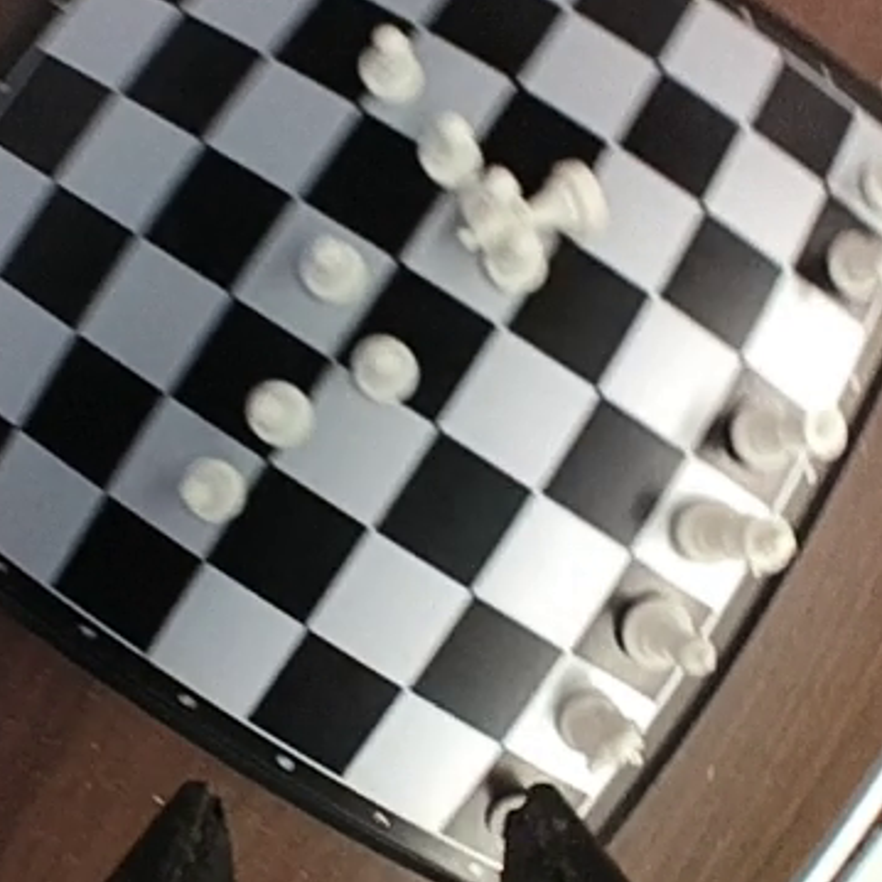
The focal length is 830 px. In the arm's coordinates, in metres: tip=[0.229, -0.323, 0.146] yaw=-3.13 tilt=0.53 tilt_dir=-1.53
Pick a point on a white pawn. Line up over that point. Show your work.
White pawn: at (389, 65)
Going straight down, the gripper lands at: (375, 643)
Offset right in the image: about 0.004 m
Offset up in the image: about 0.151 m
Image right, in the arm's axes = (cos(yaw), sin(yaw)) = (cos(-3.13), sin(-3.13)) = (-1.000, -0.012)
Image up, in the arm's axes = (-sin(yaw), cos(yaw)) = (0.012, -1.000)
Move = offset right * image right + offset up * image up = 0.004 * (-1.000, -0.012) + 0.151 * (0.012, -1.000) = (-0.002, -0.151) m
New position = tip + move = (0.229, -0.323) + (-0.002, -0.151) = (0.227, -0.474) m
Length of the move = sqrt((-0.002)^2 + (-0.151)^2) = 0.151 m
Lined up to begin with (within 0.02 m)? 0.151 >= 0.02, so no
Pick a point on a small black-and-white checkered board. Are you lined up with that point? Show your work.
Small black-and-white checkered board: at (60, 332)
Going straight down, the gripper lands at: (375, 643)
Offset right in the image: about -0.087 m
Offset up in the image: about 0.082 m
Image right, in the arm's axes = (cos(yaw), sin(yaw)) = (cos(-3.13), sin(-3.13)) = (-1.000, -0.012)
Image up, in the arm's axes = (-sin(yaw), cos(yaw)) = (0.012, -1.000)
Move = offset right * image right + offset up * image up = -0.087 * (-1.000, -0.012) + 0.082 * (0.012, -1.000) = (0.088, -0.081) m
New position = tip + move = (0.229, -0.323) + (0.088, -0.081) = (0.317, -0.404) m
Length of the move = sqrt(0.088^2 + (-0.081)^2) = 0.120 m
Lined up (within 0.02 m)? 0.120 >= 0.02, so no
